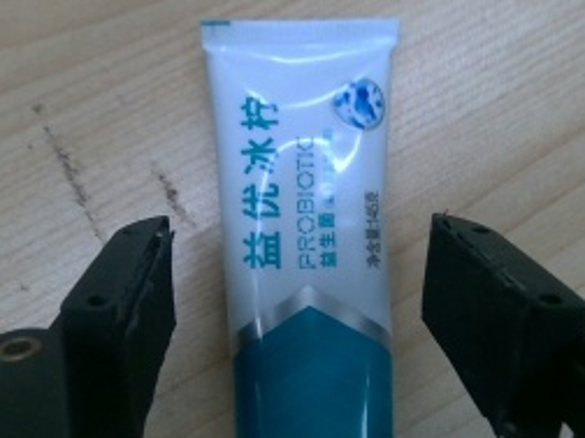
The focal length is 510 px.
The actual distance between the surface at (360, 422) and the toothpaste tube @ (314, 283) is close to three centimetres.
A string stretched from the surface at (258, 121) to the surface at (400, 137) would measure four centimetres.
The offset in depth of the surface at (279, 267) relative to the surface at (17, 355) is five centimetres.
The depth of the surface at (535, 202) is thirteen centimetres.
The distance between the lens and the toothpaste tube @ (314, 283) is eleven centimetres.
Of the surface at (400, 137) and the surface at (360, 422), the shallower in depth is the surface at (360, 422).
Between the surface at (279, 267) and the surface at (124, 161), the distance is five centimetres.
